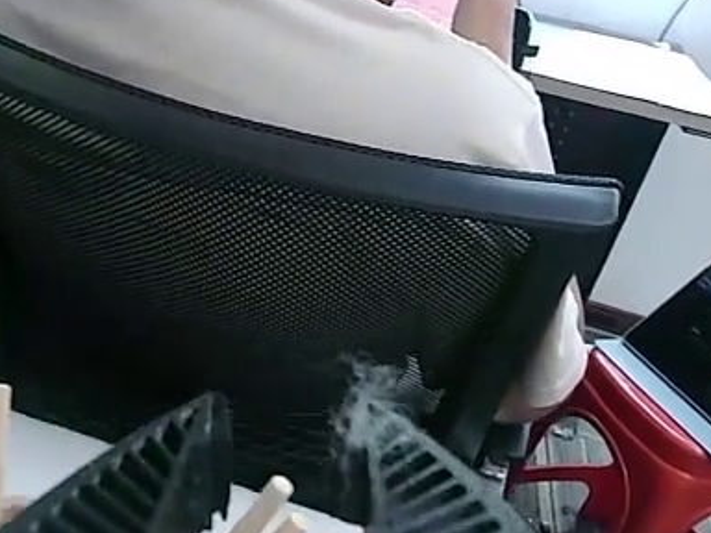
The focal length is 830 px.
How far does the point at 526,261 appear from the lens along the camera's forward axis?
51.5 centimetres

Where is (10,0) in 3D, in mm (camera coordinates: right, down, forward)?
(-217, -168, 514)

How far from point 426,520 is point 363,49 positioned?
0.424 meters

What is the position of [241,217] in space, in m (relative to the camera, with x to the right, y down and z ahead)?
(-0.070, -0.030, 0.512)

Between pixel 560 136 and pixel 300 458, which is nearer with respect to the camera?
pixel 300 458

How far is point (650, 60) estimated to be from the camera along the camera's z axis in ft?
5.964

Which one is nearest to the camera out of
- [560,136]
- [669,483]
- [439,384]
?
[439,384]

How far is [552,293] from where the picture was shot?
0.550 metres

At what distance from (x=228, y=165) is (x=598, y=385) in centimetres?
94.7

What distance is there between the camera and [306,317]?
1.868 feet

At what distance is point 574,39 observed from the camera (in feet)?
6.124

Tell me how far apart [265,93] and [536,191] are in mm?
165

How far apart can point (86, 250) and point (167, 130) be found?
6.71 inches

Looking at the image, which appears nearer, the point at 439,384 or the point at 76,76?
the point at 76,76

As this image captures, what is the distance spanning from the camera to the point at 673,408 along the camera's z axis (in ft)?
3.996

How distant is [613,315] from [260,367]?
1854mm

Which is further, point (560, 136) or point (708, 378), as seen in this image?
point (560, 136)

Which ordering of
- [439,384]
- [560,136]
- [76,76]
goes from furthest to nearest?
[560,136]
[439,384]
[76,76]

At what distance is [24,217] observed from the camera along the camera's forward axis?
0.574 meters

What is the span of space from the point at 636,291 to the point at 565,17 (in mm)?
744

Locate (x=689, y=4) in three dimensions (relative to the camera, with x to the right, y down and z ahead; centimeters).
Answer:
(74.5, -58.7, 197.3)

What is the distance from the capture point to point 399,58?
0.497m

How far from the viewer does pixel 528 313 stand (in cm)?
55.1
